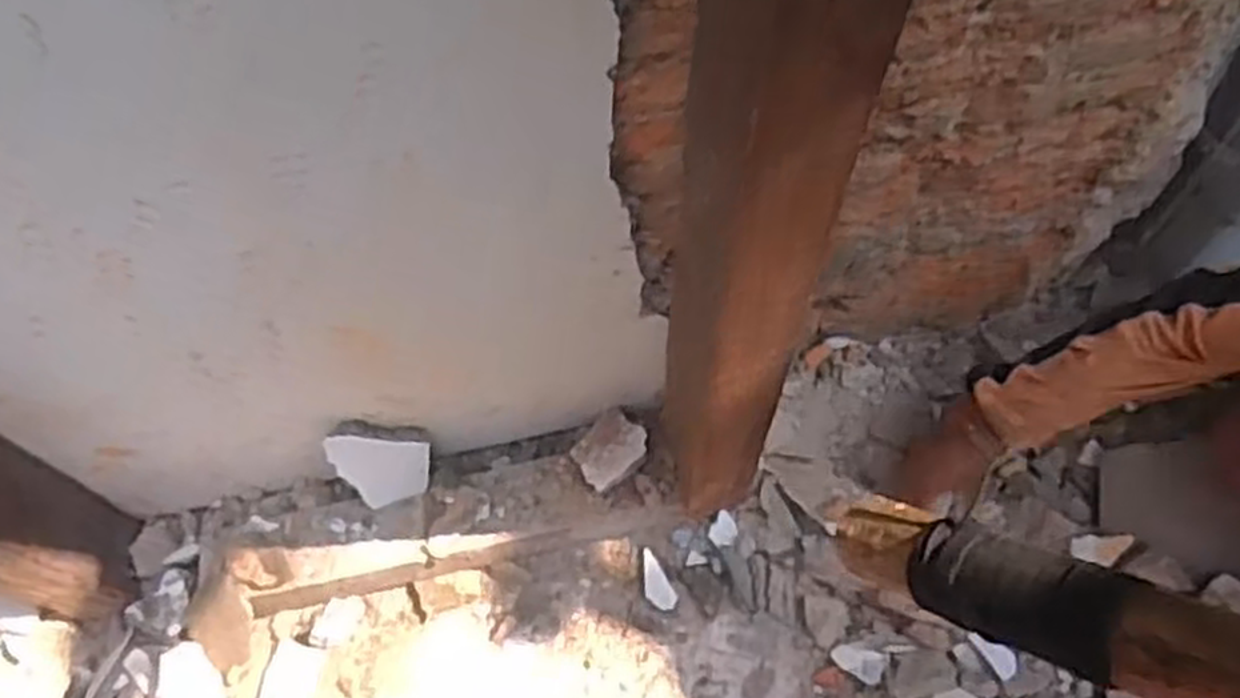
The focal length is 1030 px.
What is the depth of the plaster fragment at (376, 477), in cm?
122.3
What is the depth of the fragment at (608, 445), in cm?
126.6
